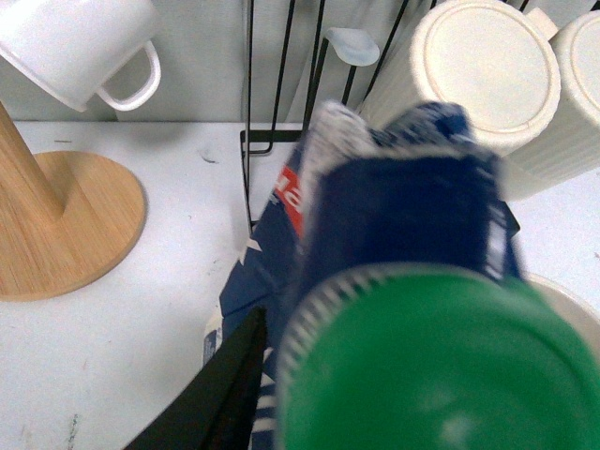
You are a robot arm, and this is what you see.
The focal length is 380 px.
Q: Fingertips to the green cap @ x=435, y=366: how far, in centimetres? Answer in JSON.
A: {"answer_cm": 3.9}
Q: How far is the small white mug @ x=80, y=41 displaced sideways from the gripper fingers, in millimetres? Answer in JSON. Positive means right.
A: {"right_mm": -109}
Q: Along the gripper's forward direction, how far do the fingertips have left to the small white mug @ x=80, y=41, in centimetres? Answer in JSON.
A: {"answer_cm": 11.2}
